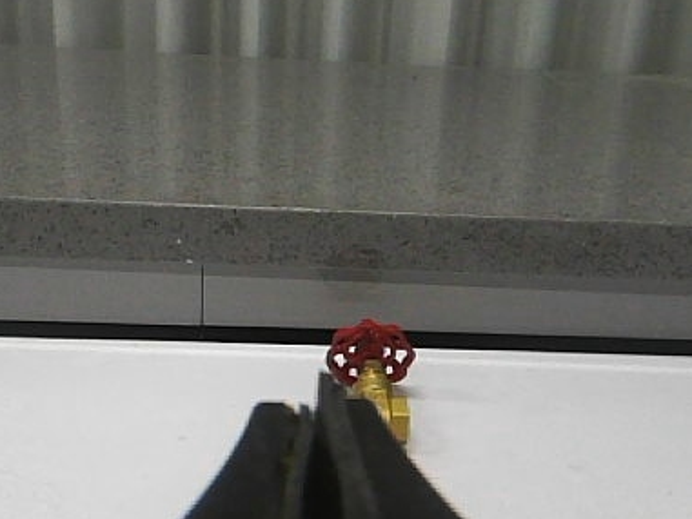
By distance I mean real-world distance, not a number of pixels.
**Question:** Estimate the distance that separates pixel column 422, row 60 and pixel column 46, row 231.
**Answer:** 69.0 cm

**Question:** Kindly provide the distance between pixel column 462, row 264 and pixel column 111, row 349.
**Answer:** 23.5 cm

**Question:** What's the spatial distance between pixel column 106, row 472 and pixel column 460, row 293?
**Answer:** 26.2 cm

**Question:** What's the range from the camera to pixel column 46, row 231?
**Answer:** 55.9 cm

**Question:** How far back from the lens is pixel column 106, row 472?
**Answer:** 45.3 cm

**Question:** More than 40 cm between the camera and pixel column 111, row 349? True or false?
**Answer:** true

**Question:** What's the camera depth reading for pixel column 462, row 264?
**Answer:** 57.6 cm

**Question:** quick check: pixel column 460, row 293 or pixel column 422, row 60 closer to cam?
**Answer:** pixel column 460, row 293

